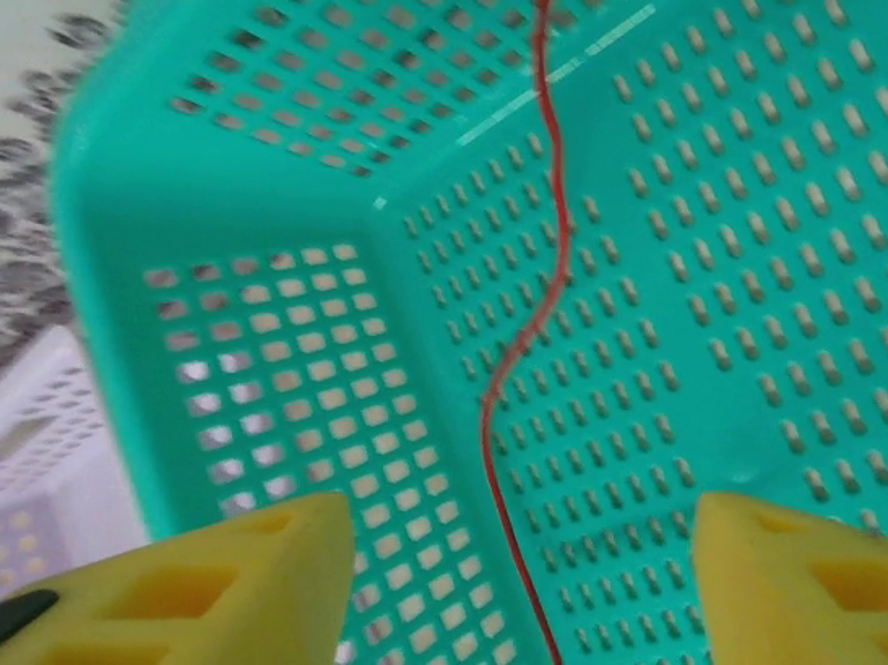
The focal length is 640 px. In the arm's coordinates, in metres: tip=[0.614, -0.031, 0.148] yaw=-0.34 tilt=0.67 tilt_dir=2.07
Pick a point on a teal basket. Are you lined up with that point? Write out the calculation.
Teal basket: pixel (304, 203)
Where the gripper would land if it went straight down: (723, 386)
Error right in the image: about -0.141 m
Error up in the image: about 0.062 m
Image right, in the arm's axes = (cos(yaw), sin(yaw)) = (cos(-0.34), sin(-0.34)) = (0.943, -0.333)
Image up, in the arm's axes = (-sin(yaw), cos(yaw)) = (0.333, 0.943)
Move = error right * image right + error up * image up = -0.141 * (0.943, -0.333) + 0.062 * (0.333, 0.943) = (-0.112, 0.105) m
Target = tip + move = (0.614, -0.031) + (-0.112, 0.105) = (0.502, 0.074) m
Distance to move = sqrt((-0.112)^2 + 0.105^2) = 0.154 m
Lined up (within 0.02 m)? 0.154 >= 0.02, so no
